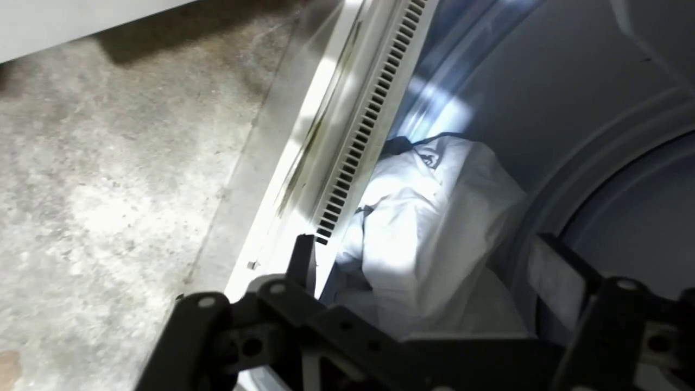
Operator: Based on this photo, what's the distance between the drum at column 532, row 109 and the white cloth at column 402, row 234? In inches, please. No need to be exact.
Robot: 13 inches
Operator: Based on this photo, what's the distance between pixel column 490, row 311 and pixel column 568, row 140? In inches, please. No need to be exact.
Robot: 13 inches
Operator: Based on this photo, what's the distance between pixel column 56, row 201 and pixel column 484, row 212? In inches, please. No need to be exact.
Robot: 28 inches
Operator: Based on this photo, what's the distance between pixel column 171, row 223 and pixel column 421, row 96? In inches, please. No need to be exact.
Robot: 21 inches
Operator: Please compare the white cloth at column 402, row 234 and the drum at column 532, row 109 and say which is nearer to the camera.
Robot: the white cloth
